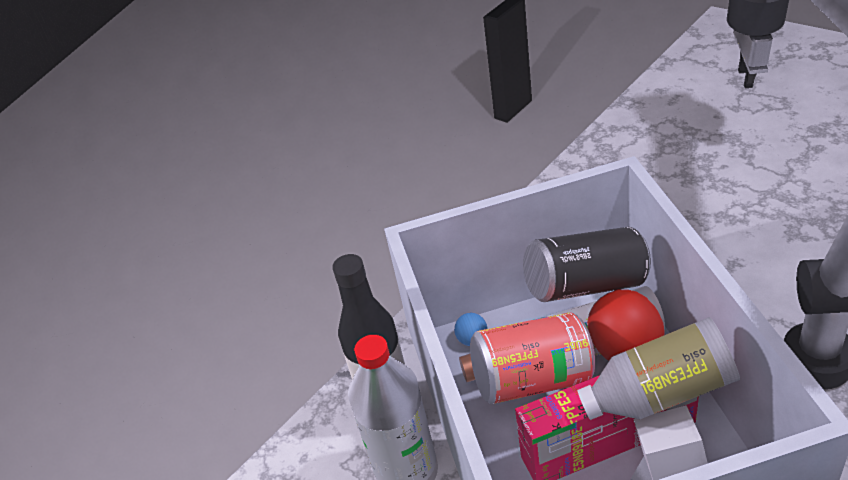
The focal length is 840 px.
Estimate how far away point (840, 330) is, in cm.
85.4
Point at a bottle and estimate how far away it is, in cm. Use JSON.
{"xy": [662, 373], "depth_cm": 75.8}
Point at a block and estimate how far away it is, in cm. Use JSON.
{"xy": [670, 442], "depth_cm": 76.9}
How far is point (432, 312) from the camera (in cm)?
102.3
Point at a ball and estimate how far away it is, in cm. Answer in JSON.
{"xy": [468, 327], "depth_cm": 98.5}
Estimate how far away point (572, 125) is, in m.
2.437
